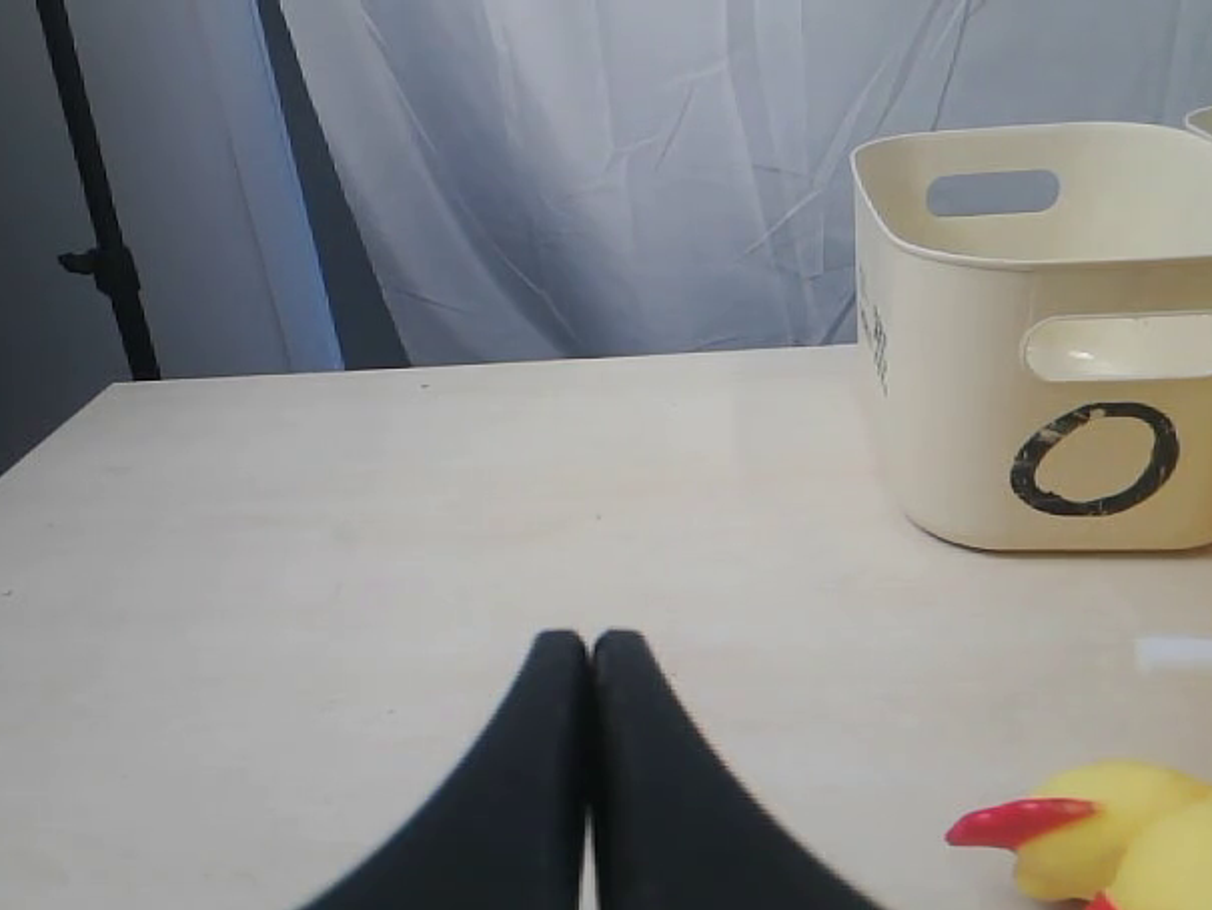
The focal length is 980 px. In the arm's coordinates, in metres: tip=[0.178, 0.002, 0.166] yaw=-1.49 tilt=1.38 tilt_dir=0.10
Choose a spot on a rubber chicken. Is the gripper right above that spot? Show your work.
Rubber chicken: pixel (1126, 836)
Where the gripper would land: below the image
Error right in the image ~ 0.133 m
Error up in the image ~ 0.085 m
Image right, in the arm's axes = (cos(yaw), sin(yaw)) = (cos(-1.49), sin(-1.49)) = (0.081, -0.997)
Image up, in the arm's axes = (-sin(yaw), cos(yaw)) = (0.997, 0.081)
Move = error right * image right + error up * image up = 0.133 * (0.081, -0.997) + 0.085 * (0.997, 0.081) = (0.096, -0.126) m
New position = tip + move = (0.178, 0.002) + (0.096, -0.126) = (0.274, -0.124) m
Distance to move = sqrt(0.096**2 + (-0.126)**2) = 0.158 m
Lined up (within 0.02 m)? 0.158 >= 0.02, so no
